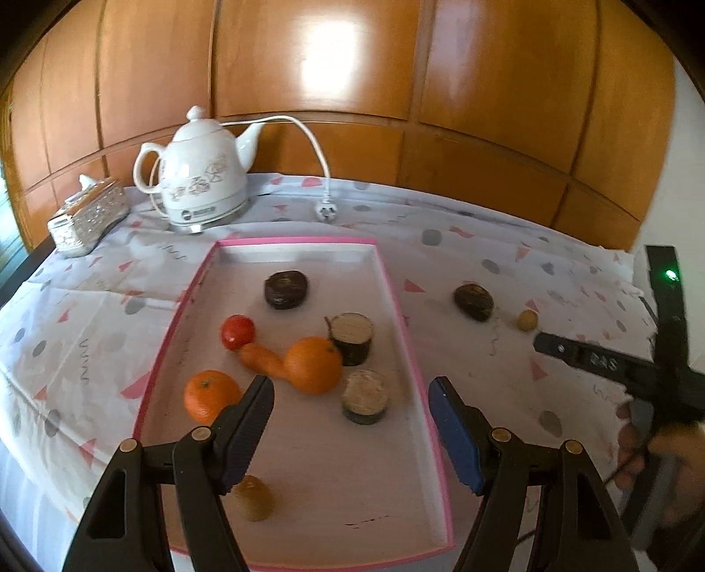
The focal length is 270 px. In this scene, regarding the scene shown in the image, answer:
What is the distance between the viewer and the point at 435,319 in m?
0.262

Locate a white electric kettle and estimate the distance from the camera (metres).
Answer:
(204, 175), 0.309 metres

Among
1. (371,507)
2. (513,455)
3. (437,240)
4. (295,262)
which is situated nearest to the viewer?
(513,455)

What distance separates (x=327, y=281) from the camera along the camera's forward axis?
0.281 m

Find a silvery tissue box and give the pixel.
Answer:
(88, 217)

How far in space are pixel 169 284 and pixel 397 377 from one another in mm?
266

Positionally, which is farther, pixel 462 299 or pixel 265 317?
pixel 462 299

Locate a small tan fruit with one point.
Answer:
[254, 498]

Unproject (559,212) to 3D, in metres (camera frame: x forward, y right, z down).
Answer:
(0.461, 0.487, -0.218)

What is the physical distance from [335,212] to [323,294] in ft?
0.594

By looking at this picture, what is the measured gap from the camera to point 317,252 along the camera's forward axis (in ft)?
0.991

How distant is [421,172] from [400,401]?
436mm

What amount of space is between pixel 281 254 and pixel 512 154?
48.0cm

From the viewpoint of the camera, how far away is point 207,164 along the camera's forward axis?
0.997 feet

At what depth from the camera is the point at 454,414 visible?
0.085m

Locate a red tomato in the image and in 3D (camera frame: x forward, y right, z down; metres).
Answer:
[236, 330], at (0.196, -0.087, 0.019)

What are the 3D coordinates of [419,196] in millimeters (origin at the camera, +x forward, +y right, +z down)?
(469, 130, -207)

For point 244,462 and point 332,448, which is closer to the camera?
point 244,462

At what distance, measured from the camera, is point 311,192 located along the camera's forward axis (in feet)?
1.476

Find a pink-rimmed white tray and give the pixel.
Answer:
[398, 303]

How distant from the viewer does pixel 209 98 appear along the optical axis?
0.355 metres

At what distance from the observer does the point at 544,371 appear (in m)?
0.225
